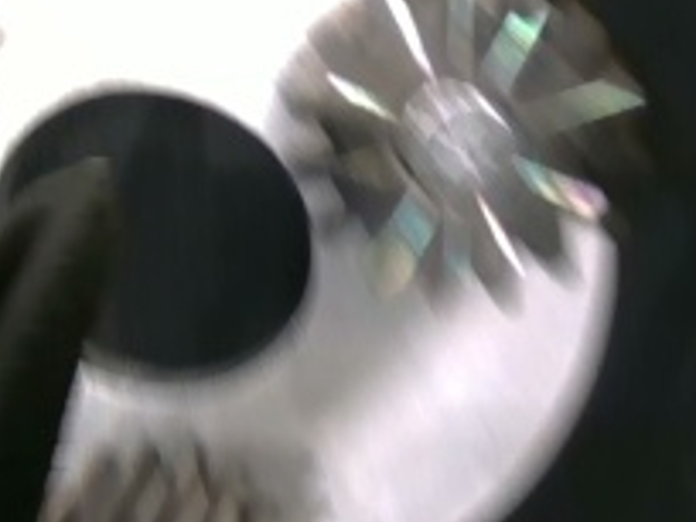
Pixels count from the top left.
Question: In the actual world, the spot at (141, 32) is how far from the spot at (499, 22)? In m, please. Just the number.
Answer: 0.051

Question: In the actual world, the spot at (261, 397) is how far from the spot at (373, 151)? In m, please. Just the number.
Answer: 0.048

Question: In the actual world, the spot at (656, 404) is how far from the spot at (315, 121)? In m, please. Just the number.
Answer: 0.072

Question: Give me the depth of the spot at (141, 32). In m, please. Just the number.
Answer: 0.159

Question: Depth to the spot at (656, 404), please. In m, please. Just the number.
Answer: 0.178

